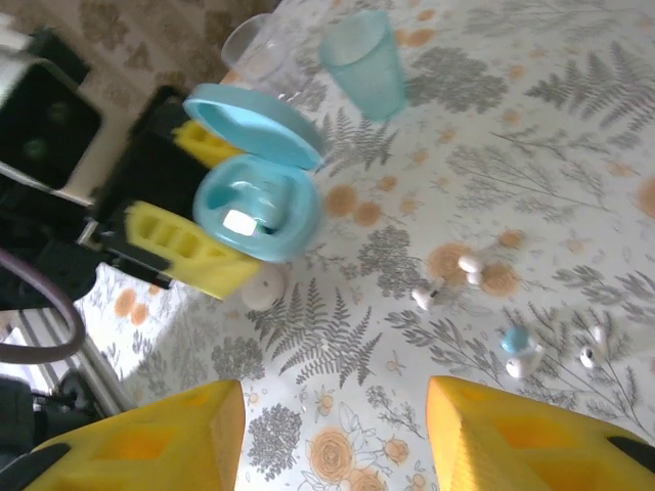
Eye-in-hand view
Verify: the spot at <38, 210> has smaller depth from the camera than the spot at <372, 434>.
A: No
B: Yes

B

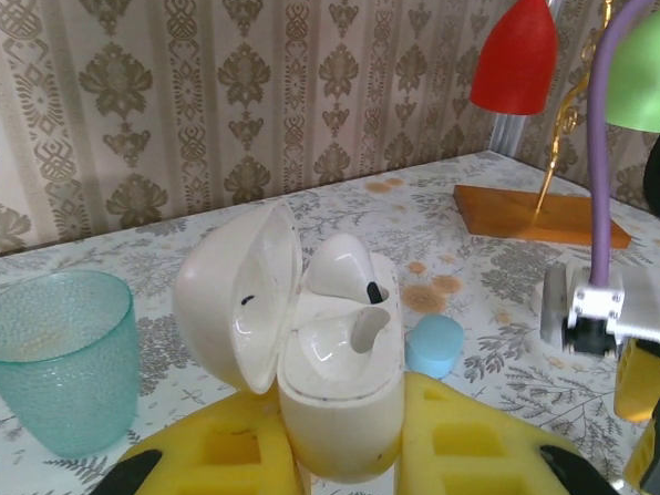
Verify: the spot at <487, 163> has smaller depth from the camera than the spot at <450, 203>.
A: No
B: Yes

A

